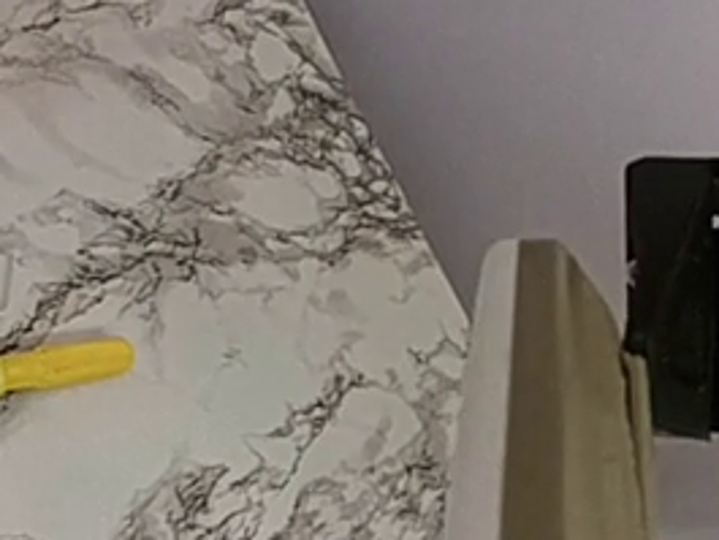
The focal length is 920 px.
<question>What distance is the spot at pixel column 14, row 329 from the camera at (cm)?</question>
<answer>That's 41.2 cm.</answer>
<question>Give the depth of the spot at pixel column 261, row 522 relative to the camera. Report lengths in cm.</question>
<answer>The depth is 47.4 cm.</answer>
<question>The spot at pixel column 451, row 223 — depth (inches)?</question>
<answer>Estimated at 29.6 in.</answer>
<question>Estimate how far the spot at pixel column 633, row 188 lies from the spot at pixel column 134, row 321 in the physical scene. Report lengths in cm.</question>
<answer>~32.7 cm</answer>
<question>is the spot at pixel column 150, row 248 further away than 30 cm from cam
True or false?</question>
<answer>true</answer>
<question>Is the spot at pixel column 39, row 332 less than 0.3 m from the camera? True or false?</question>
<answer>false</answer>
